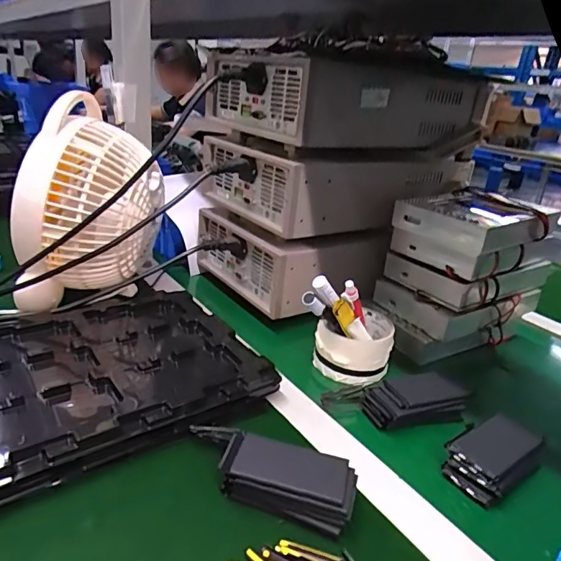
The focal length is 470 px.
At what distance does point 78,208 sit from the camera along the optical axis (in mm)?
514

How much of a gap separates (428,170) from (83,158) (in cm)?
44.3

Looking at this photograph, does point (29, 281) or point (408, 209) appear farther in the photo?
point (408, 209)

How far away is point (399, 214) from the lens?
588 mm

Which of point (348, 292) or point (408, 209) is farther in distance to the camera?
point (408, 209)

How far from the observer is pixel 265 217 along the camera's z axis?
59.3 cm

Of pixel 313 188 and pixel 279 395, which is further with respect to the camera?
pixel 313 188

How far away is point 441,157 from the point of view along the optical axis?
655 mm

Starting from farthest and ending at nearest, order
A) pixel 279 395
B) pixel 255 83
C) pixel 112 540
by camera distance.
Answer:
1. pixel 255 83
2. pixel 279 395
3. pixel 112 540

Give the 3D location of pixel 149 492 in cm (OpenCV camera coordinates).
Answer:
(-9.9, 16.0, 35.7)

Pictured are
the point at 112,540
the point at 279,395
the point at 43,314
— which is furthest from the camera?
the point at 43,314

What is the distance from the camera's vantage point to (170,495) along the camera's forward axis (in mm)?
359

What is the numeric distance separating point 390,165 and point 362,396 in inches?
12.15

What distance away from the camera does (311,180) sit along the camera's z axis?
1.777 ft

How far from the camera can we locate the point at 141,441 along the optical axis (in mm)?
383

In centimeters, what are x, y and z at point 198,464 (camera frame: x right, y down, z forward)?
(-6.6, 14.8, 38.0)

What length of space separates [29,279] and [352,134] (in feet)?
1.328

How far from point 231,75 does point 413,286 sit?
34.3 cm

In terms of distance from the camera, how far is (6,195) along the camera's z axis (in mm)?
884

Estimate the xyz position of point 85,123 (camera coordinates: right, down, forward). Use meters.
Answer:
(-0.229, -0.185, 0.555)

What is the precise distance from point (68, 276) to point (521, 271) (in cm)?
55.8

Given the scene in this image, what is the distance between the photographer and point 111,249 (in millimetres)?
535

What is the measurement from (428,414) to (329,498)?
0.167 meters
